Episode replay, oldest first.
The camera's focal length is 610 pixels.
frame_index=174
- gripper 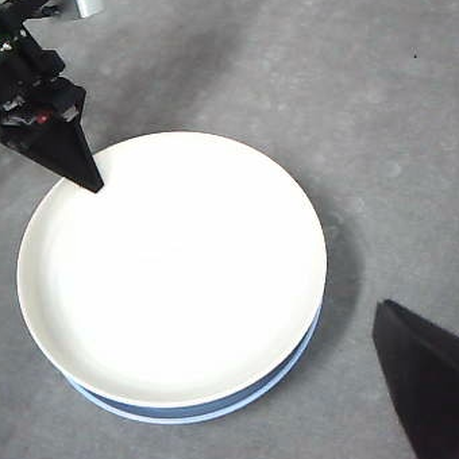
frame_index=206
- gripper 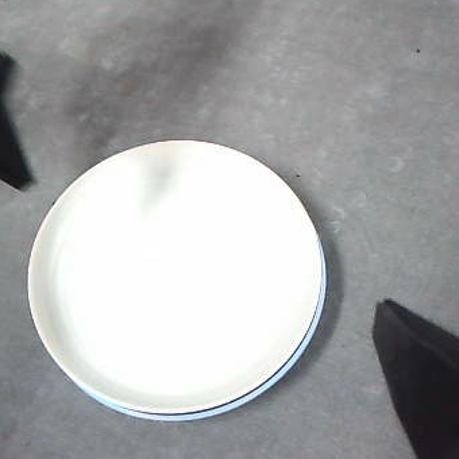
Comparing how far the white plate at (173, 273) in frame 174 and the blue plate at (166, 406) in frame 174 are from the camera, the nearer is the blue plate.
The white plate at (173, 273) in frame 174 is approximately 20 centimetres in width.
